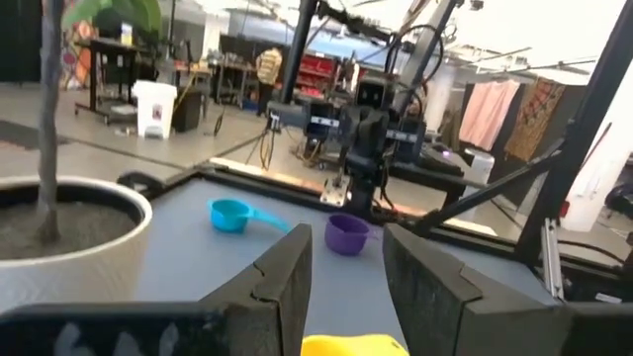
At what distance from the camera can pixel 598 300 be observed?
63.8 cm

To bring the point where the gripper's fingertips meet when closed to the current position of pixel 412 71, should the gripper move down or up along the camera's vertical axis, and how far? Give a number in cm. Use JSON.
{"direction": "up", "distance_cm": 29.5}

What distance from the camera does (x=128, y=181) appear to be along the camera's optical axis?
1.830 feet

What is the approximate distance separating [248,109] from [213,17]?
1.388m

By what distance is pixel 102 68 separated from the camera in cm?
389.4

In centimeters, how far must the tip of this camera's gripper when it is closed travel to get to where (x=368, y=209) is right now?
58.0

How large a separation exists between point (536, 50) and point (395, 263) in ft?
16.531

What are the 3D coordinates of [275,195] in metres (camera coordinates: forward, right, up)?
(0.697, -0.095, -0.030)

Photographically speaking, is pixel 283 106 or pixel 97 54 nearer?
pixel 283 106

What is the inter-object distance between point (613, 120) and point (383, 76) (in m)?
4.016

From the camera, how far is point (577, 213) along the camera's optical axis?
3508mm

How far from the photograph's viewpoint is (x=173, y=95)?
356.9 cm

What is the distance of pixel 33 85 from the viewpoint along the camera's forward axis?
443.7 centimetres

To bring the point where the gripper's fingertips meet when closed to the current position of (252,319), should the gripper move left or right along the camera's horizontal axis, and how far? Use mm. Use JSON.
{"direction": "left", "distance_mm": 19}

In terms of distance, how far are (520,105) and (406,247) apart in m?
4.700

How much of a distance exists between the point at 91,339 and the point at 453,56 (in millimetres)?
5057

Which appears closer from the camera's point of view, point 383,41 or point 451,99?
point 383,41

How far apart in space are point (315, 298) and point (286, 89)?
2.954 feet

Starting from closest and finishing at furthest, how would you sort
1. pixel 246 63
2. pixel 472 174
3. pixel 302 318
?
1. pixel 302 318
2. pixel 472 174
3. pixel 246 63

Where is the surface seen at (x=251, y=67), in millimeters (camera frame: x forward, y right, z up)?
(4885, -1034, 1737)

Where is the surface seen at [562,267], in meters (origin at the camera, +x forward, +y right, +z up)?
(0.646, 0.495, -0.175)

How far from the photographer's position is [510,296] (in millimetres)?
61

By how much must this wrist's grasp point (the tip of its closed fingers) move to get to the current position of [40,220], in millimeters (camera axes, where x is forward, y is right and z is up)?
(105, -199, -7)

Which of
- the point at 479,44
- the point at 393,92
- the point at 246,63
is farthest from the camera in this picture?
the point at 246,63

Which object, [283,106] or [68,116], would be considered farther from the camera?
[68,116]

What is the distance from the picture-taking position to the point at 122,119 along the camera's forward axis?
3709 millimetres

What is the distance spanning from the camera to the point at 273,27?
15.360 feet
